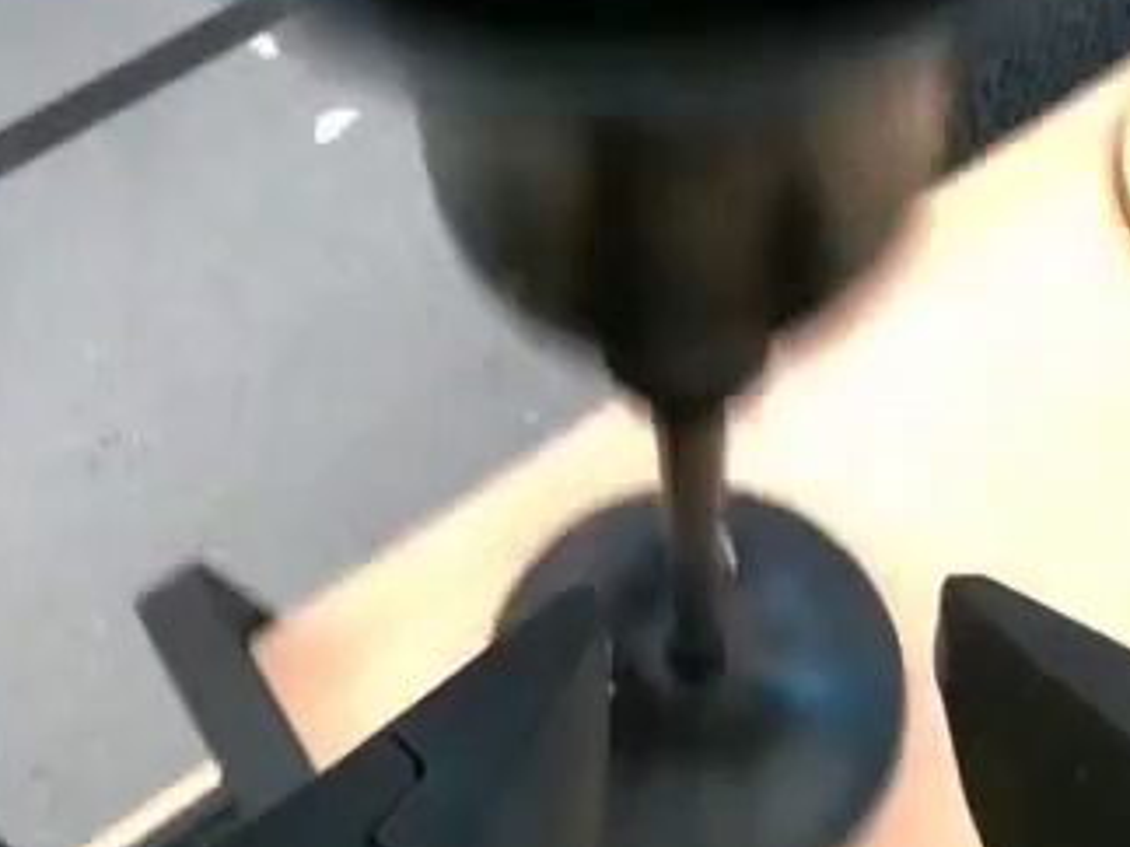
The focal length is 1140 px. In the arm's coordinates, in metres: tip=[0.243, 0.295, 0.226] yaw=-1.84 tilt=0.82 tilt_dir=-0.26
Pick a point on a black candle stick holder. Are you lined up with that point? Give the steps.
Black candle stick holder: at (704, 673)
Spot straight below the gripper: (732, 750)
Error right in the image ≈ -0.004 m
Error up in the image ≈ 0.010 m
Image right, in the arm's axes = (cos(yaw), sin(yaw)) = (cos(-1.84), sin(-1.84)) = (-0.266, -0.964)
Image up, in the arm's axes = (-sin(yaw), cos(yaw)) = (0.964, -0.266)
Move = error right · image right + error up · image up = -0.004 · (-0.266, -0.964) + 0.010 · (0.964, -0.266) = (0.011, 0.001) m
Goal = tip + move = (0.243, 0.295) + (0.011, 0.001) = (0.254, 0.296) m
Distance to move = √(0.011² + 0.001²) = 0.011 m
Lined up (within 0.02 m)? 0.011 < 0.02, so yes
